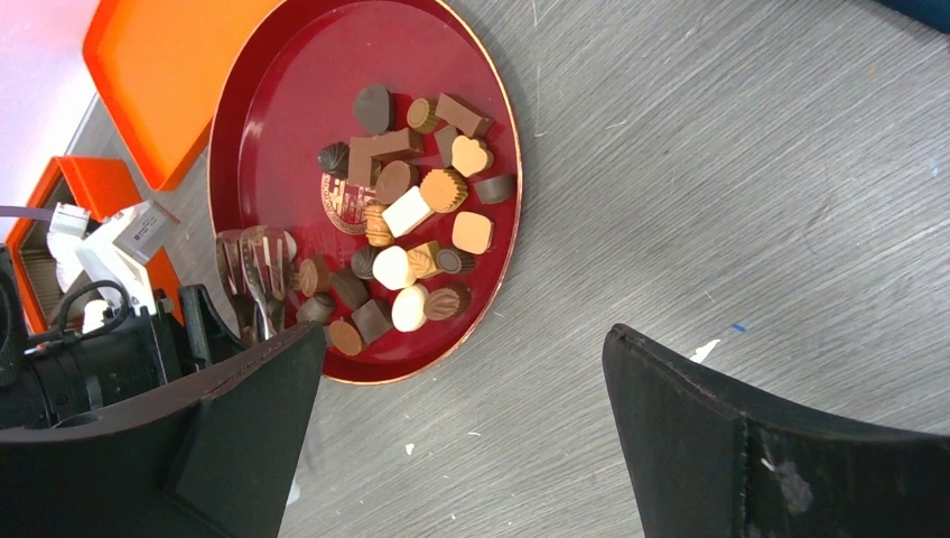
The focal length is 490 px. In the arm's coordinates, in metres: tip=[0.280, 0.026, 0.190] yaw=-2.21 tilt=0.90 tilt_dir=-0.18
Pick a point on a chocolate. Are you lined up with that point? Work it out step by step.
Chocolate: at (496, 189)
Spot straight below the gripper: (602, 280)
Error right in the picture ≈ -0.062 m
Error up in the picture ≈ 0.057 m
Picture right, in the arm's axes = (cos(yaw), sin(yaw)) = (cos(-2.21), sin(-2.21)) = (-0.597, -0.803)
Picture up, in the arm's axes = (-sin(yaw), cos(yaw)) = (0.803, -0.597)
Move = error right × picture right + error up × picture up = -0.062 × (-0.597, -0.803) + 0.057 × (0.803, -0.597) = (0.083, 0.016) m
Target = tip + move = (0.280, 0.026) + (0.083, 0.016) = (0.363, 0.042) m
Length of the move = √(0.083² + 0.016²) = 0.085 m
Lined up (within 0.02 m)? 0.085 ≥ 0.02, so no
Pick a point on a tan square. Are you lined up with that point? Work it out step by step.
Tan square: at (473, 229)
Spot straight below the gripper: (602, 280)
Error right in the picture ≈ -0.083 m
Error up in the picture ≈ 0.033 m
Picture right, in the arm's axes = (cos(yaw), sin(yaw)) = (cos(-2.21), sin(-2.21)) = (-0.597, -0.803)
Picture up, in the arm's axes = (-sin(yaw), cos(yaw)) = (0.803, -0.597)
Move = error right × picture right + error up × picture up = -0.083 × (-0.597, -0.803) + 0.033 × (0.803, -0.597) = (0.076, 0.047) m
Target = tip + move = (0.280, 0.026) + (0.076, 0.047) = (0.356, 0.073) m
Length of the move = √(0.076² + 0.047²) = 0.089 m
Lined up (within 0.02 m)? 0.089 ≥ 0.02, so no
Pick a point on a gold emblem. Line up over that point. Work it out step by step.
Gold emblem: at (347, 198)
Spot straight below the gripper: (602, 280)
Error right in the picture ≈ -0.200 m
Error up in the picture ≈ 0.057 m
Picture right, in the arm's axes = (cos(yaw), sin(yaw)) = (cos(-2.21), sin(-2.21)) = (-0.597, -0.803)
Picture up, in the arm's axes = (-sin(yaw), cos(yaw)) = (0.803, -0.597)
Move = error right × picture right + error up × picture up = -0.200 × (-0.597, -0.803) + 0.057 × (0.803, -0.597) = (0.165, 0.127) m
Target = tip + move = (0.280, 0.026) + (0.165, 0.127) = (0.445, 0.153) m
Length of the move = √(0.165² + 0.127²) = 0.208 m
Lined up already (within 0.02 m)? 0.208 ≥ 0.02, so no
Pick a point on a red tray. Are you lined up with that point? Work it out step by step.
Red tray: at (327, 47)
Spot straight below the gripper: (602, 280)
Error right in the picture ≈ -0.217 m
Error up in the picture ≈ 0.176 m
Picture right, in the arm's axes = (cos(yaw), sin(yaw)) = (cos(-2.21), sin(-2.21)) = (-0.597, -0.803)
Picture up, in the arm's axes = (-sin(yaw), cos(yaw)) = (0.803, -0.597)
Move = error right × picture right + error up × picture up = -0.217 × (-0.597, -0.803) + 0.176 × (0.803, -0.597) = (0.271, 0.069) m
Target = tip + move = (0.280, 0.026) + (0.271, 0.069) = (0.551, 0.095) m
Length of the move = √(0.271² + 0.069²) = 0.280 m
Lined up (within 0.02 m)? 0.280 ≥ 0.02, so no
